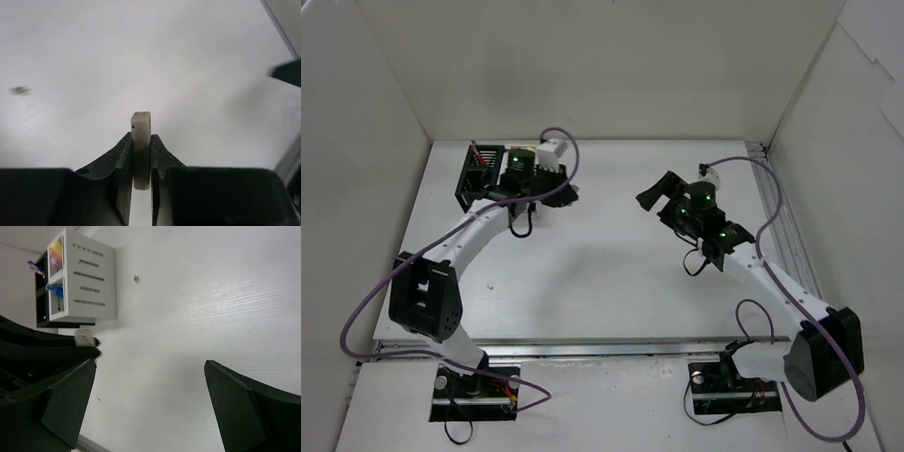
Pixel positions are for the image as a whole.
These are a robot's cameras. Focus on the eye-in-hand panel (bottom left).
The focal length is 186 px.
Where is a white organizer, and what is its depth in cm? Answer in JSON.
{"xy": [90, 282], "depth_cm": 42.5}
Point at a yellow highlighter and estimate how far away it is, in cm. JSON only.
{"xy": [57, 247], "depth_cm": 40.7}
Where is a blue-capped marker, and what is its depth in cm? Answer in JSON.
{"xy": [54, 289], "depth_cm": 43.4}
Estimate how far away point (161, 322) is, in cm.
37.5
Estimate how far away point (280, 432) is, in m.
0.062
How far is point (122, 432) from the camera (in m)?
0.466
